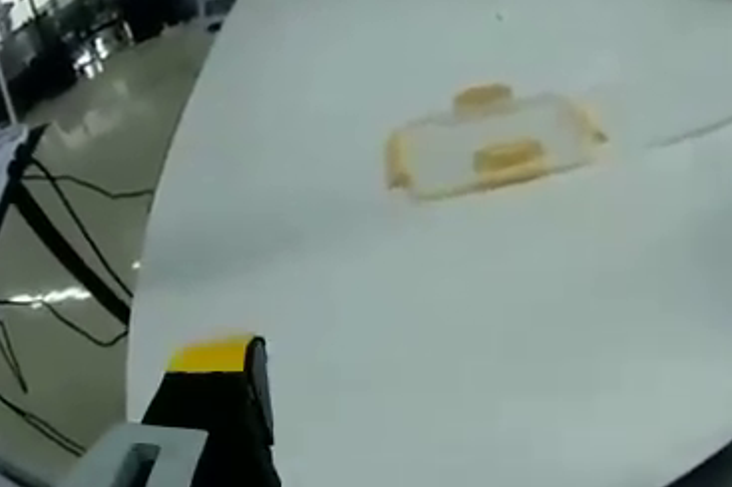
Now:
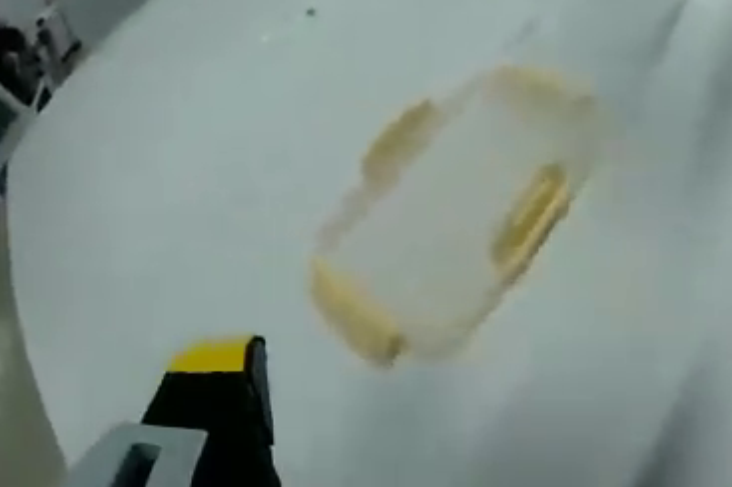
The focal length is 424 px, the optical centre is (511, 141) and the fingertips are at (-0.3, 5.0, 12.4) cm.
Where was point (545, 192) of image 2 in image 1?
[523, 151]
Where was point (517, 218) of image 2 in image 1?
[493, 152]
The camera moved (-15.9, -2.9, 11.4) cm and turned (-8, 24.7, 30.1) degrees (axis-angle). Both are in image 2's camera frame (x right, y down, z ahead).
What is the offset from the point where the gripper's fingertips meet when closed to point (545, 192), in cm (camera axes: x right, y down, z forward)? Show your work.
Same point in image 1: (523, 151)
Lens distortion: small
With the camera's turn undone = (523, 151) rotated by (8, -24.7, -30.1) degrees = (326, 134)
Parallax in x = 326 - 545 = -219 px
Pixels from centre = 326 - 511 = -185 px
Depth = (focal length * move right - pixels from centre * move ahead) / parallax = (424 * (-15.9) - (-185) * 11.4) / (-219) = (-6741.6 - (-2109)) / (-219) = -4632.6 / (-219) = 21.2 cm
Right of the camera = (x - centre x) * depth / focal length = (545 - 511) * 21.2 / 424 = 1.7 cm
Down from the camera = (y - centre y) * depth / focal length = (192 - 141) * 21.2 / 424 = 2.6 cm
From the fingertips = (right, down, depth) - fingertips = (1.7, 2.6, 21.2) - (-0.3, 5.0, 12.4) = (2.0, -2.4, 8.8) cm
Between the fingers? no
